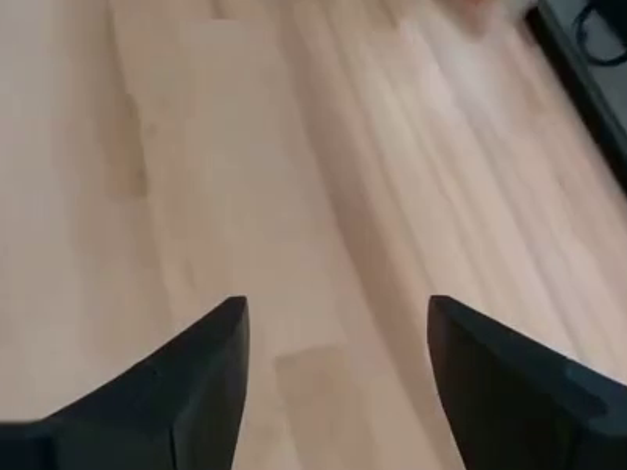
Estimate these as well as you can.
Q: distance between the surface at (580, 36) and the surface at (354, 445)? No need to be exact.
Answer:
223 cm
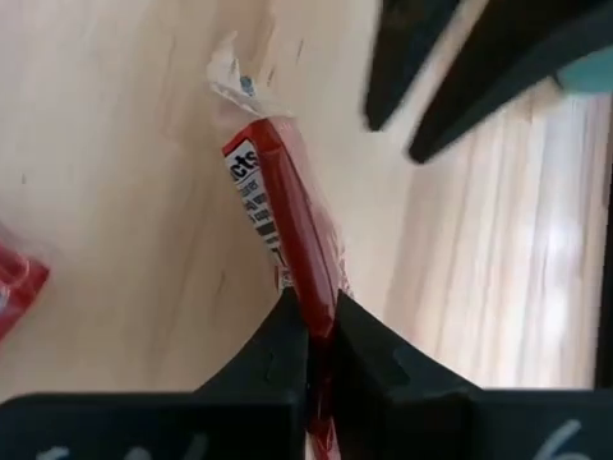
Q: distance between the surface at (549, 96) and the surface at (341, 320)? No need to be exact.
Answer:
35 cm
